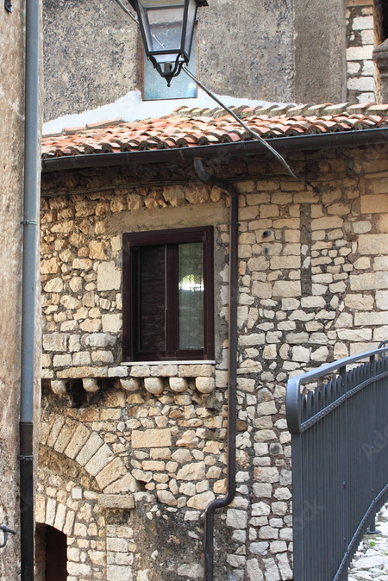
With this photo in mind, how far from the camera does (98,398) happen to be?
960 cm

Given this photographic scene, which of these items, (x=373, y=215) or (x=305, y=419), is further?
(x=373, y=215)

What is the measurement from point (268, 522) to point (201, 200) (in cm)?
336

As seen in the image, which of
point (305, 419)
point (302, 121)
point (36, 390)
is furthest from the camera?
point (302, 121)

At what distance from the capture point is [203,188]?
30.8 ft

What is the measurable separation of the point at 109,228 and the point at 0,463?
503cm

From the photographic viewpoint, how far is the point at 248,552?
8877 mm

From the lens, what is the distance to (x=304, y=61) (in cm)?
1029

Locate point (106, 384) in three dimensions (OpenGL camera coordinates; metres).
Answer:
(-0.94, -1.00, -9.54)

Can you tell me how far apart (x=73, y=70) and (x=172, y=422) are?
491 cm

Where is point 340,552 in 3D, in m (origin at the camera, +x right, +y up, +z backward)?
(0.80, -1.43, -4.90)

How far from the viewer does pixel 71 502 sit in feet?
32.0

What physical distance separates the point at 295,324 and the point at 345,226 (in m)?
1.10

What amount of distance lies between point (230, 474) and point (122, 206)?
3.07 meters

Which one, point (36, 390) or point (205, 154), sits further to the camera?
point (205, 154)

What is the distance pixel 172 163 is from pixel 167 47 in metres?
4.22

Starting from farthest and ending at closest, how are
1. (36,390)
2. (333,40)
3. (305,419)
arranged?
1. (333,40)
2. (36,390)
3. (305,419)

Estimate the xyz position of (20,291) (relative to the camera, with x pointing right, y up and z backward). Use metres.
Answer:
(-1.03, -0.01, -5.26)

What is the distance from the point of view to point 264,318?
29.6ft

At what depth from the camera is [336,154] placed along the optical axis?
29.4 feet

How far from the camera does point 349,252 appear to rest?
29.2 feet

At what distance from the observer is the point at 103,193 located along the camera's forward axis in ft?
31.9

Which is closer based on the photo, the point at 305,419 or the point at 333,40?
the point at 305,419
